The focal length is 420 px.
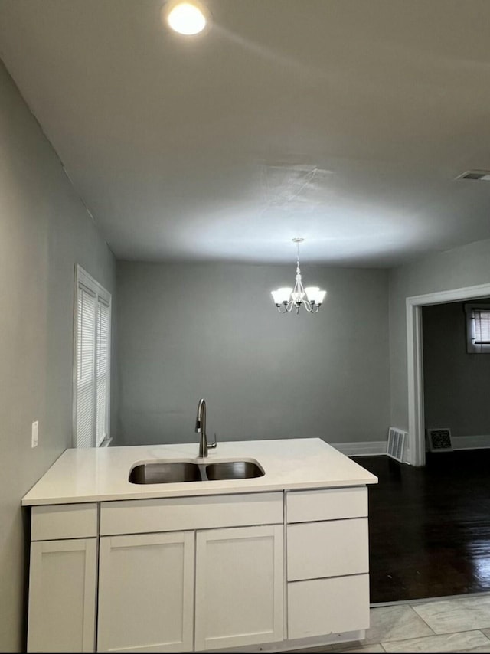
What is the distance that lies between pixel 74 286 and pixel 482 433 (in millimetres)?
6283

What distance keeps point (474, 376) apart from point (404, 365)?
5.21 ft

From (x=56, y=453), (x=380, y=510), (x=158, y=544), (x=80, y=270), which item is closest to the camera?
(x=158, y=544)

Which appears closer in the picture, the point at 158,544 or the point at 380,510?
the point at 158,544

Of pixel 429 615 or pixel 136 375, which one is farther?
pixel 136 375

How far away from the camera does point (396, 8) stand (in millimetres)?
1311

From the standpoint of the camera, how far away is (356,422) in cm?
585

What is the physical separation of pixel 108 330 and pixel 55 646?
3.08m

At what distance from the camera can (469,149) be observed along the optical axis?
226 centimetres

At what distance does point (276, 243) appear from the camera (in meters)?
4.29

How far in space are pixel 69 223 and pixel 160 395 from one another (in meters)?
3.14

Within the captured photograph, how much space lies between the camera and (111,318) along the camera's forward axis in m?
4.74

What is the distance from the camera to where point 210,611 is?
1.92m

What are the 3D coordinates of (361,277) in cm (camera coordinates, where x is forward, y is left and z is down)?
(592, -164, -69)

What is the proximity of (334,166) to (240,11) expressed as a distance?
125 centimetres

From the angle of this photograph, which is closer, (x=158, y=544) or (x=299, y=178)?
(x=158, y=544)

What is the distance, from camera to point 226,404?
5.55 meters

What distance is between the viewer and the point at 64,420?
255cm

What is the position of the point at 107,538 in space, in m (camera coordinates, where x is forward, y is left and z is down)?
(1.86, 0.60, 0.93)

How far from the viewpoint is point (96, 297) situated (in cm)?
364

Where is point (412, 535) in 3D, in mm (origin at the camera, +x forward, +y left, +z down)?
(3412, -1352, 1687)

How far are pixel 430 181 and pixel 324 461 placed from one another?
1.86 m

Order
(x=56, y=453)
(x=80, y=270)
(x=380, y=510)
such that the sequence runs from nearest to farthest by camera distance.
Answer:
(x=56, y=453) → (x=80, y=270) → (x=380, y=510)
